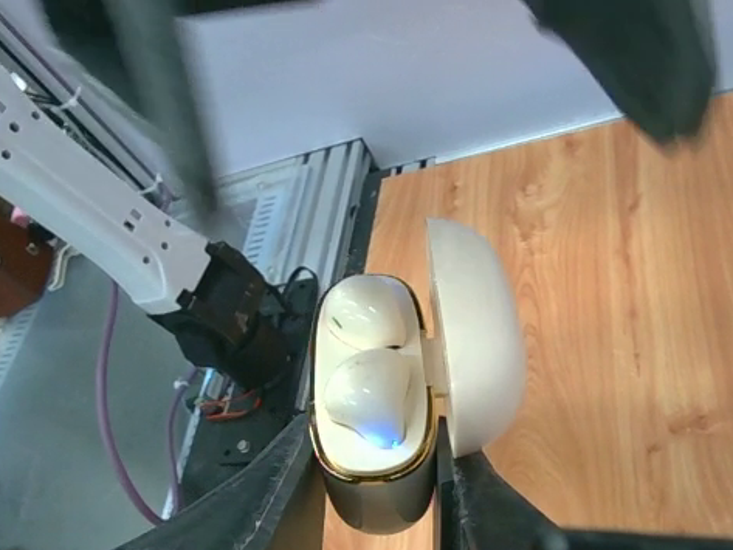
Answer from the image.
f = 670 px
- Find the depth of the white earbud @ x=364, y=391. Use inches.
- 4.4 inches
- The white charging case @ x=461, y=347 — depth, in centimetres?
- 11.1 centimetres
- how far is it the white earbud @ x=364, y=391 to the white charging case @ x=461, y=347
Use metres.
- 0.018 metres
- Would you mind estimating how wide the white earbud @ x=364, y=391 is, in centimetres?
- 1.4 centimetres
